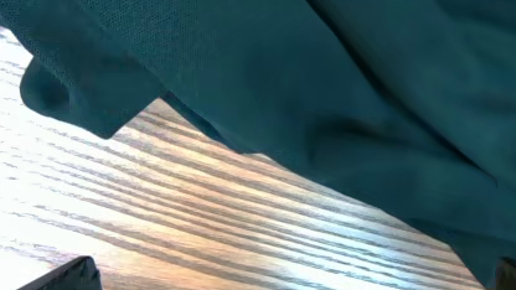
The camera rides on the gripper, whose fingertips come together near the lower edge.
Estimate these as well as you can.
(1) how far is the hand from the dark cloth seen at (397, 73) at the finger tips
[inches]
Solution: The separation between the fingertips and the dark cloth seen at (397, 73) measures 6.2 inches.
